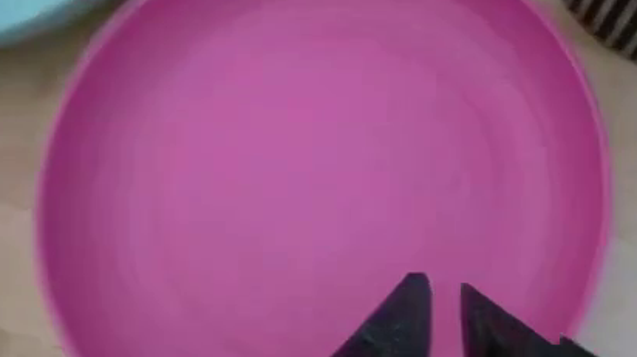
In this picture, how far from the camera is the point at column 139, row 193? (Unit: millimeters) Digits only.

194

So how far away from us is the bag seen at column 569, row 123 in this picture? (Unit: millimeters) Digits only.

no bag in view

